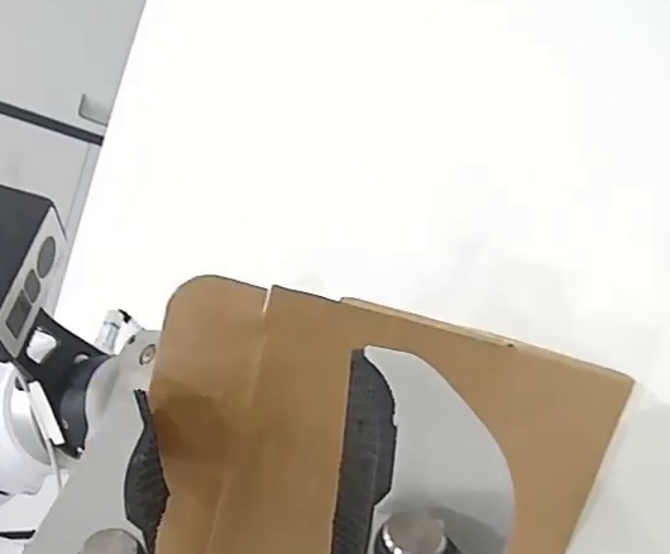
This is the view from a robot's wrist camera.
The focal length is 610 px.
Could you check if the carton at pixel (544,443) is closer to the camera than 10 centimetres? no
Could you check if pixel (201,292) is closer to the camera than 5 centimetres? no
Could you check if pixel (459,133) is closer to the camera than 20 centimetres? no
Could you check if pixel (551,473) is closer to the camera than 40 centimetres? yes
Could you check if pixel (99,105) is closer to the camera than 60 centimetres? no
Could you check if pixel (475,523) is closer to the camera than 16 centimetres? yes
